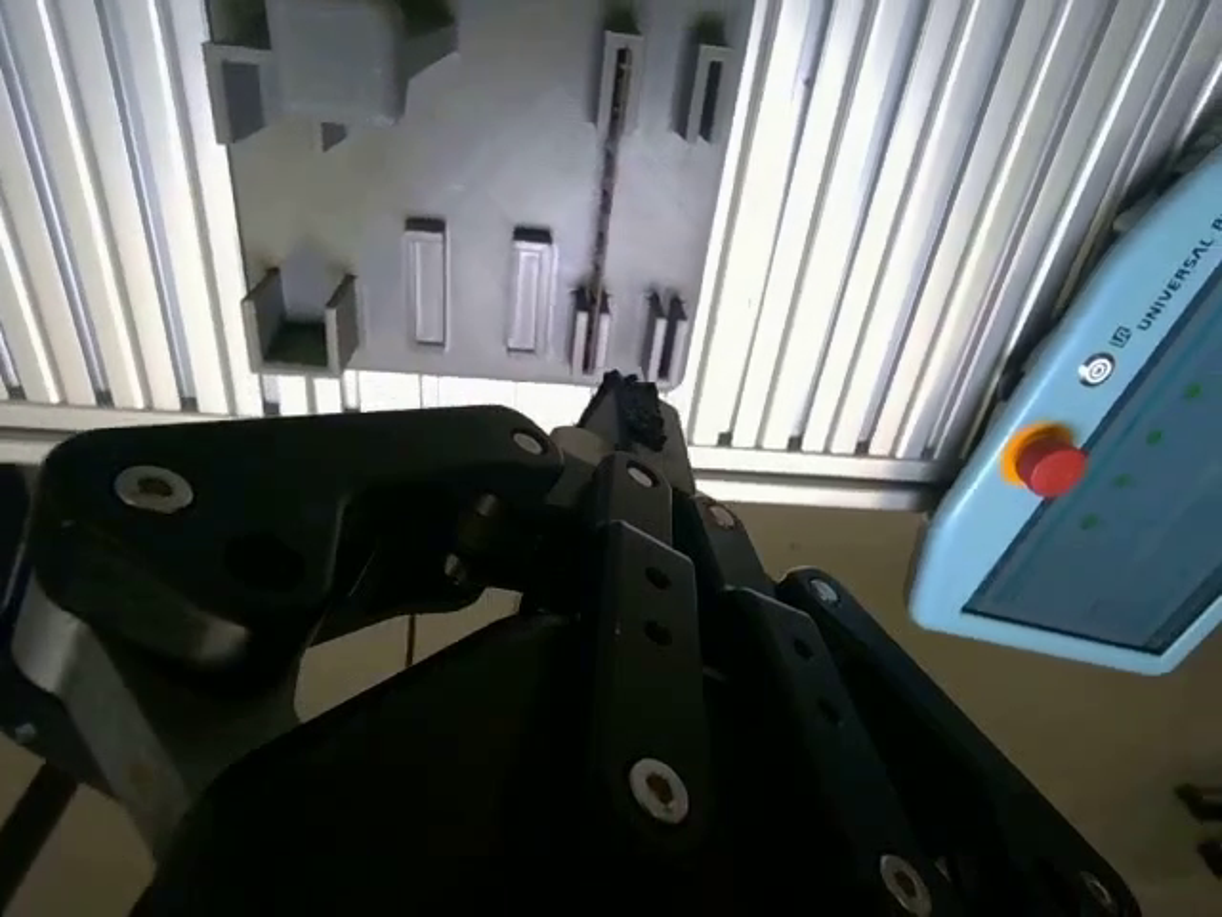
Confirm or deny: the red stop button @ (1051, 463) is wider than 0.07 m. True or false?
False

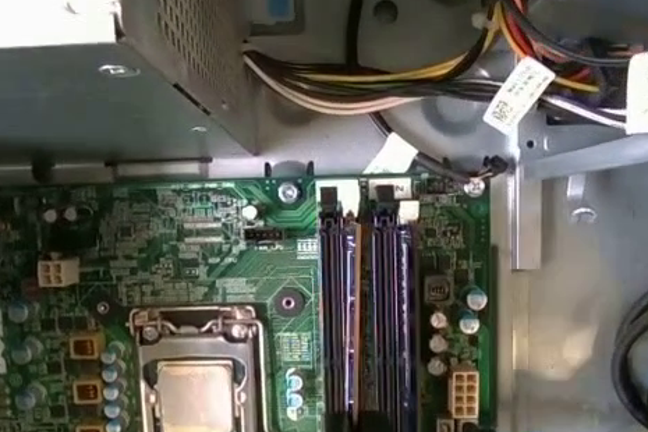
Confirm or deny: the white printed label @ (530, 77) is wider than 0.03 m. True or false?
False

